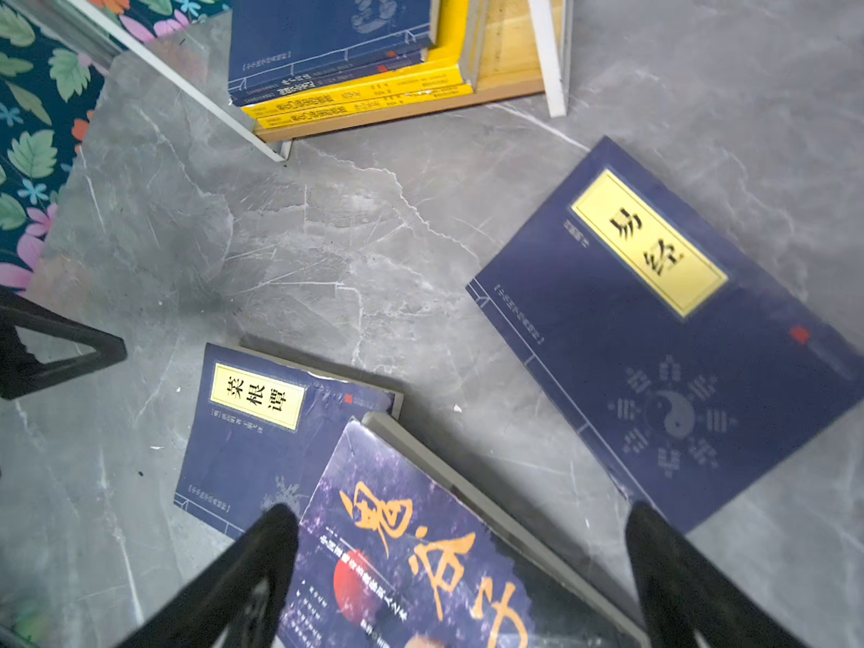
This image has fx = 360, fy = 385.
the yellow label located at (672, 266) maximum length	0.091 meters.
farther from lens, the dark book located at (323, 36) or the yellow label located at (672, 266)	The dark book.
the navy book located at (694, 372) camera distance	0.200 meters.
